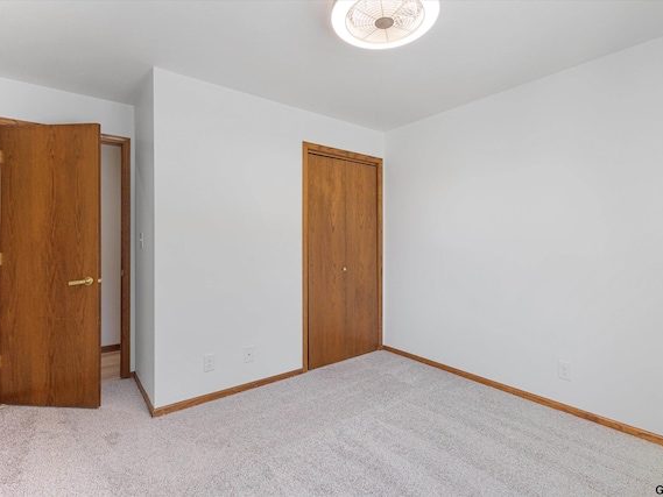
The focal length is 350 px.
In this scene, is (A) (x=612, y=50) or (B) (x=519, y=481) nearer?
(B) (x=519, y=481)

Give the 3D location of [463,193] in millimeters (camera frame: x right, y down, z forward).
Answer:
(1189, -495, 3099)

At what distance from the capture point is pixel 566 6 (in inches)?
68.4

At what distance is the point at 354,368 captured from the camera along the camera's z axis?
3326mm

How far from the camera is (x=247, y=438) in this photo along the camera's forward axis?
2.14 metres

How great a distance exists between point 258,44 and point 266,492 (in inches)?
96.6

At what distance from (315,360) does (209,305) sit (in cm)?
121

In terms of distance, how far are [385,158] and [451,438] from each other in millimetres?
2785

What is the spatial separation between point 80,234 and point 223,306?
115 centimetres

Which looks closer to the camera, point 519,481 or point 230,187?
point 519,481

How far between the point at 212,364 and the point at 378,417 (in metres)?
1.29

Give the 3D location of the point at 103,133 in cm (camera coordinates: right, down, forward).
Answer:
(-192, -97, 292)

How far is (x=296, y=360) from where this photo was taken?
3167 millimetres

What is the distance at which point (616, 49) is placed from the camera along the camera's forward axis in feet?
7.03

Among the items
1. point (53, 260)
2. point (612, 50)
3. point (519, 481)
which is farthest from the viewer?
point (53, 260)

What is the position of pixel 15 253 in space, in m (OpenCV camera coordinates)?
(-2.28, 0.03, 2.52)

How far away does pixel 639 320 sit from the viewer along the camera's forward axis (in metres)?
2.13

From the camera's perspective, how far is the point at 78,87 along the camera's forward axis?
2.70 m

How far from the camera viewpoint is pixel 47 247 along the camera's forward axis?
2.54 m

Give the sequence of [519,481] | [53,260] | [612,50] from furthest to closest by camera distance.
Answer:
[53,260], [612,50], [519,481]

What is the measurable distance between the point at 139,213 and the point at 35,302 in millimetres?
943

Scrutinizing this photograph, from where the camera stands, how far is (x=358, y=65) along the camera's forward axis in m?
2.34

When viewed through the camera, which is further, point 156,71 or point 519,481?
point 156,71
